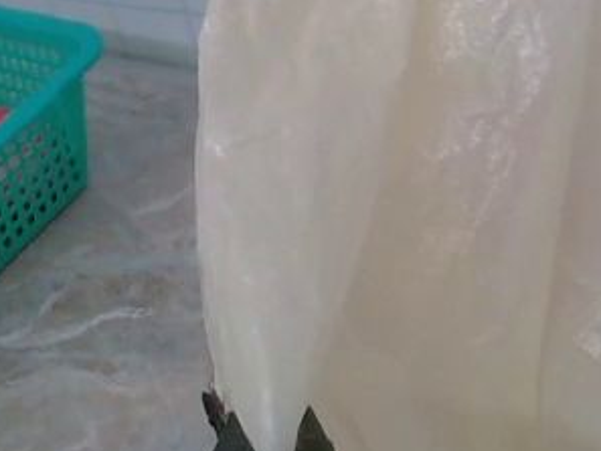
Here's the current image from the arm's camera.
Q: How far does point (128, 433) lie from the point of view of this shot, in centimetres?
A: 39.6 centimetres
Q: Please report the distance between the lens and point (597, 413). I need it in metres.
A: 0.196 metres
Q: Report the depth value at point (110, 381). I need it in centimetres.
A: 41.9 centimetres
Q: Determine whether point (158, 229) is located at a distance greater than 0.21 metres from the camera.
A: Yes
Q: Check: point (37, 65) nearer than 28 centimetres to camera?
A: No
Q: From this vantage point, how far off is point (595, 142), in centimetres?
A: 18.7 centimetres
